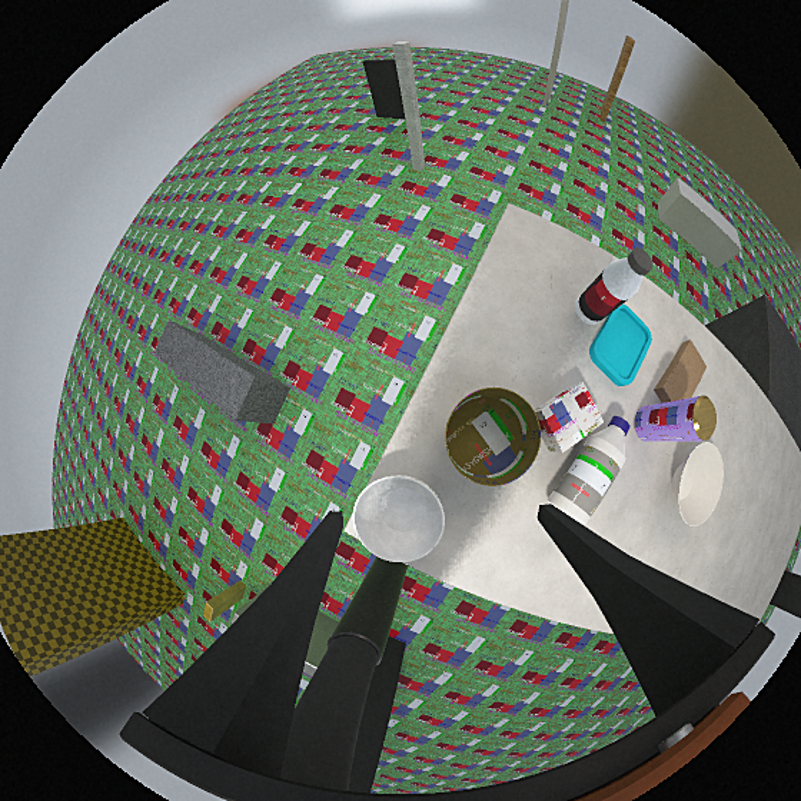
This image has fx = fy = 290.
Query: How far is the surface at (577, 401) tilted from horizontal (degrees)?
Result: 0°
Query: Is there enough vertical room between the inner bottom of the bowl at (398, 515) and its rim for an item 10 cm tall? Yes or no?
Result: no
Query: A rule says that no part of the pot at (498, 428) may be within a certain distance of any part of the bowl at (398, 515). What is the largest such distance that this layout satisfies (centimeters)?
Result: 4 cm
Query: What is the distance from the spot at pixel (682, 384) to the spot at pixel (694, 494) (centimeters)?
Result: 19 cm
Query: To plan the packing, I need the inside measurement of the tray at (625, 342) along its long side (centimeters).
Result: 10 cm
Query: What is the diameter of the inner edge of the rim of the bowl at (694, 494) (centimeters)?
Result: 13 cm
